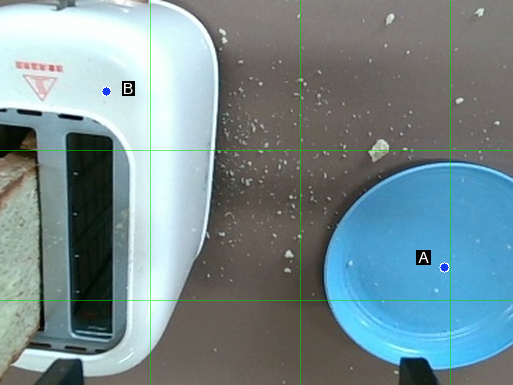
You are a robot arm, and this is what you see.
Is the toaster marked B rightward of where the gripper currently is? no
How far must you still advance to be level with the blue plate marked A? 12.0 inches
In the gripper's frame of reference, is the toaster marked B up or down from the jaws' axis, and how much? 3.6 inches up
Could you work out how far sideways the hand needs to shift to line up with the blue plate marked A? 6.2 inches to the right
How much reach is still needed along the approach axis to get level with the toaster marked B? 4.5 inches
